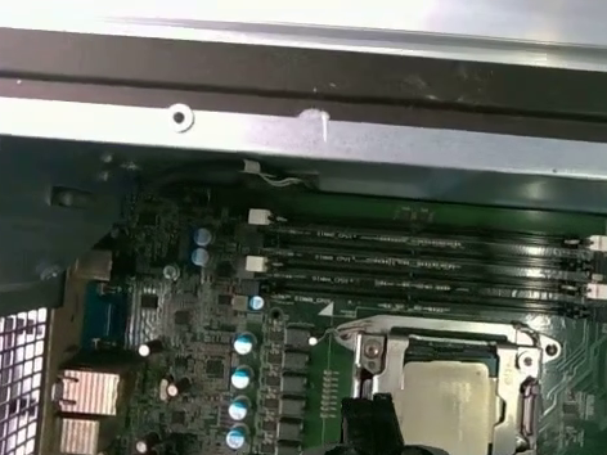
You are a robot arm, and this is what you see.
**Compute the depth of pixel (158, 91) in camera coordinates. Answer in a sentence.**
From where the picture was taken, pixel (158, 91) is about 8.8 centimeters away.

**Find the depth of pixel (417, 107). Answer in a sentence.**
Relative to the camera, pixel (417, 107) sits at a depth of 8.5 centimeters.

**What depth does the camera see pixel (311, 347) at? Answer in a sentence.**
The range from the camera to pixel (311, 347) is 23.3 centimeters.

